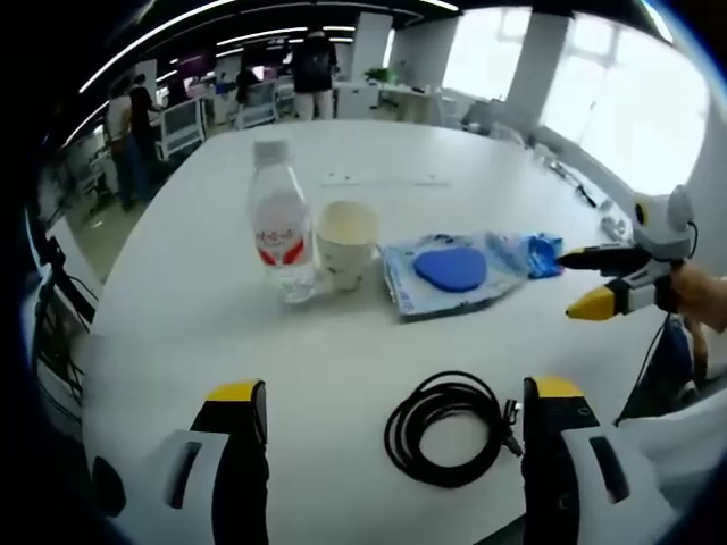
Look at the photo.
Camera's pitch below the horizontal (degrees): 48
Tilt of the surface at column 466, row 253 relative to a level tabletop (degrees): 6
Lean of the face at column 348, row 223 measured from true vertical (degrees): 65
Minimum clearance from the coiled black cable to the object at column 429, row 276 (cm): 7
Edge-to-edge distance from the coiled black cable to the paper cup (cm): 12
